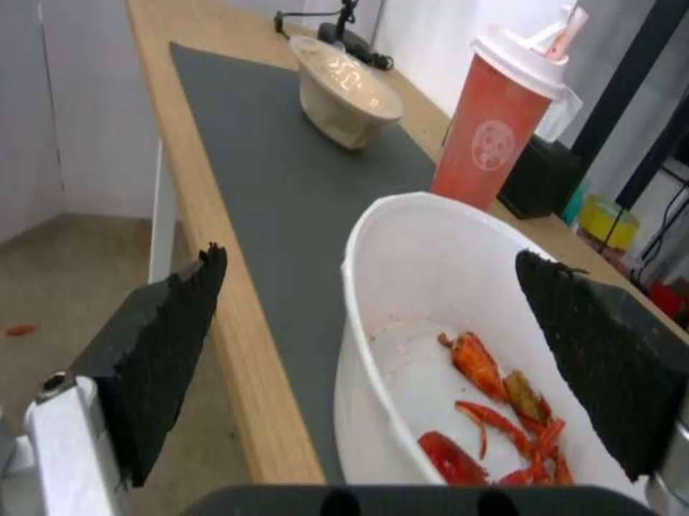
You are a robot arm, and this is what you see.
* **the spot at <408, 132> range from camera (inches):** 27.8
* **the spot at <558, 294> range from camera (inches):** 4.1
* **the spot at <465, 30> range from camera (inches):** 32.7
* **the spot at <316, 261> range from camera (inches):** 14.5
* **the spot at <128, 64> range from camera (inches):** 45.5
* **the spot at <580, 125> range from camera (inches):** 32.9
